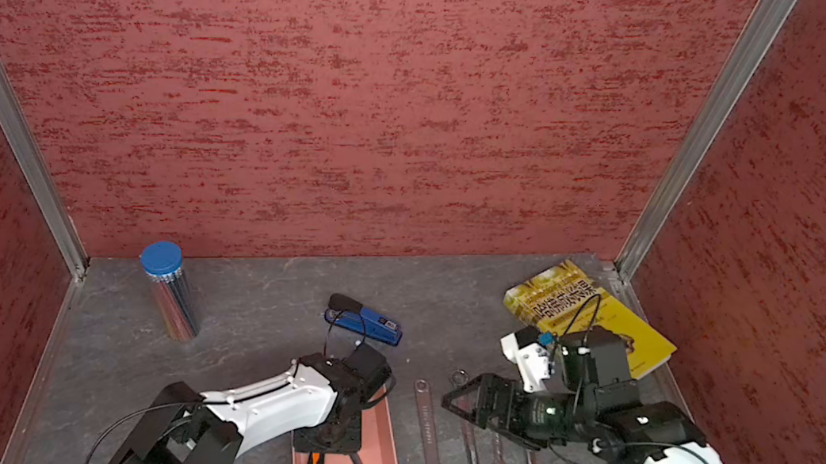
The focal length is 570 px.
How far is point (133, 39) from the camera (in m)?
0.90
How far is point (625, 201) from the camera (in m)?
1.15
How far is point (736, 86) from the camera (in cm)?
94.1
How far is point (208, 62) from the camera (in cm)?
92.7
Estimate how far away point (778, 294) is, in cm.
86.2
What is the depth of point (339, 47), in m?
0.90
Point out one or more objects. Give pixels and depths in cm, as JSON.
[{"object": "blue stapler", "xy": [339, 309], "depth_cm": 112.4}, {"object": "blue capped clear tube", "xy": [162, 261], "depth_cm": 95.4}]
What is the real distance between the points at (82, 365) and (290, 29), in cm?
69.0
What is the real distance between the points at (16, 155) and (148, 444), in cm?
74.8
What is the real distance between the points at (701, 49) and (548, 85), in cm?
23.4
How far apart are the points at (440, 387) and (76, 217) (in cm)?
80.6
